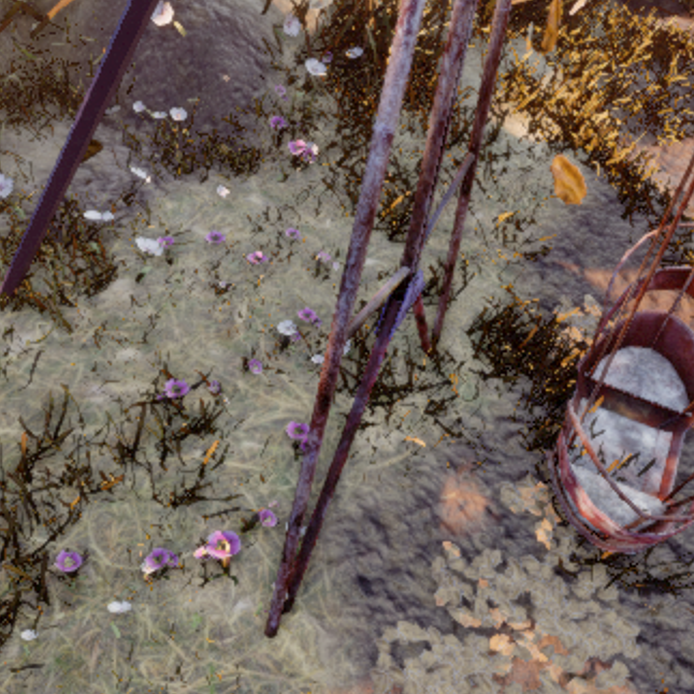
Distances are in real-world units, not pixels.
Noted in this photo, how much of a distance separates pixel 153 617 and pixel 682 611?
3695 mm

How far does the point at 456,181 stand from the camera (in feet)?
14.1

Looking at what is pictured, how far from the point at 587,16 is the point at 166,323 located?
9.11m

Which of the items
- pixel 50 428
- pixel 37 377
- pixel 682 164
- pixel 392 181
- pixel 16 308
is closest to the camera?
pixel 50 428

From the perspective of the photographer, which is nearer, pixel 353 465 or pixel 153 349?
pixel 353 465

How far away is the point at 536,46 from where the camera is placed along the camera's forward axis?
10.2 metres

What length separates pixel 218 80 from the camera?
8352 mm

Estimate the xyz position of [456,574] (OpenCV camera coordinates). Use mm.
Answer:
(794, 1643, 4796)

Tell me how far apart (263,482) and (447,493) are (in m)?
1.43

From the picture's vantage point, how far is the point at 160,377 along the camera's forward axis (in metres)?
5.63

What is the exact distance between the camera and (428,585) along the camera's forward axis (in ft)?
15.3

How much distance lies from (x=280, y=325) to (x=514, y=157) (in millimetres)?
3998

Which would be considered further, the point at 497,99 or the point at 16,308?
the point at 497,99

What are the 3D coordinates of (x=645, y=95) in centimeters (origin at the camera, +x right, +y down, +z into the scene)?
(433, -359, 1005)

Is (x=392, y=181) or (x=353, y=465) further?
(x=392, y=181)

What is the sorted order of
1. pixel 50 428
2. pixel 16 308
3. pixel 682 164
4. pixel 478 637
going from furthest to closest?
pixel 682 164 → pixel 16 308 → pixel 50 428 → pixel 478 637

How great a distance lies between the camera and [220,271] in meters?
6.65

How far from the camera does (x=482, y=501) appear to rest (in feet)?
17.4

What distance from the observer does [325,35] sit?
9132 mm

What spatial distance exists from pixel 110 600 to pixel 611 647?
10.9 ft

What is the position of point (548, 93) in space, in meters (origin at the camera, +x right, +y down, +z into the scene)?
(2.71, -3.33, 9.32)

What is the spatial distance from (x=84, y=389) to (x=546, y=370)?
3906 mm

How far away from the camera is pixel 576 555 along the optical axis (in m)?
5.07
